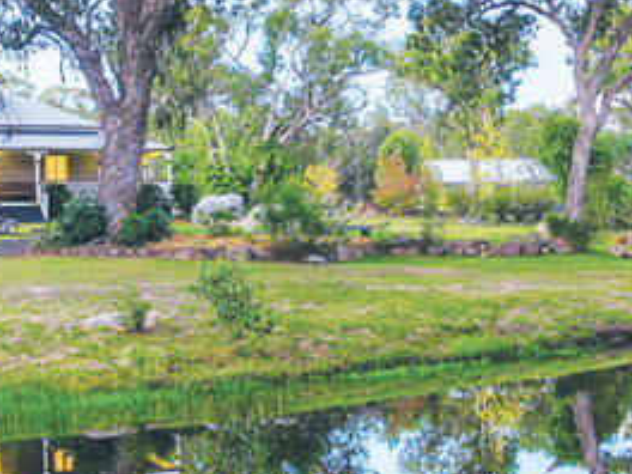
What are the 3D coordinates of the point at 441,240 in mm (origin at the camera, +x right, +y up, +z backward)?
(3486, -97, -23543)

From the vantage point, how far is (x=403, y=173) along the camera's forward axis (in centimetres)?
6051

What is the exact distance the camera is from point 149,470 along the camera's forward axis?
7.09m

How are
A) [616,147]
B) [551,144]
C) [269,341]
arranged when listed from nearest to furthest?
[269,341]
[551,144]
[616,147]

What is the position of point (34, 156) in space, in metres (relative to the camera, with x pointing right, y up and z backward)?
(-11.81, 3.40, -37.44)

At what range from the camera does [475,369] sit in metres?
11.2

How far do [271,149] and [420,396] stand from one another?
32567 mm

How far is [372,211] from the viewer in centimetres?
6534

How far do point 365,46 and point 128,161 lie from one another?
2296cm

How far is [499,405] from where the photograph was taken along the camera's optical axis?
913 cm

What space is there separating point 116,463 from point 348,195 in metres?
66.4

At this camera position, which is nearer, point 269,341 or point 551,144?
point 269,341

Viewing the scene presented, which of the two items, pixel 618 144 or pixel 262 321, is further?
pixel 618 144

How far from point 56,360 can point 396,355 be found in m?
4.23

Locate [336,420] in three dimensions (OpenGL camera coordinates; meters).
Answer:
(0.22, -1.82, -8.62)

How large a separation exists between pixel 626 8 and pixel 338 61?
15444 mm

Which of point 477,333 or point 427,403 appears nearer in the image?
point 427,403

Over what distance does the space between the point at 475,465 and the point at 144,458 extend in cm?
278

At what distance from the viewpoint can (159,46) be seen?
25.1 m

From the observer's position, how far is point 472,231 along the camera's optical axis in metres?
37.6

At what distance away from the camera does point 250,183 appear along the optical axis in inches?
1660

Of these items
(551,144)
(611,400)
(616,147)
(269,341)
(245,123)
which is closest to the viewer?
(611,400)

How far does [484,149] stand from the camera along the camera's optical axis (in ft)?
198
